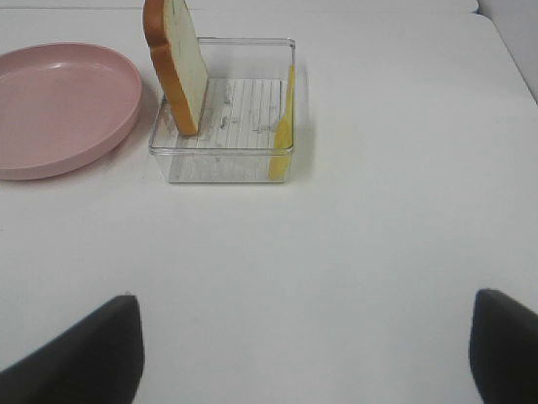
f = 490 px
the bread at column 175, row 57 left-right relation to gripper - Left
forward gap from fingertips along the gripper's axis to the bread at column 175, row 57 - 37.2 cm
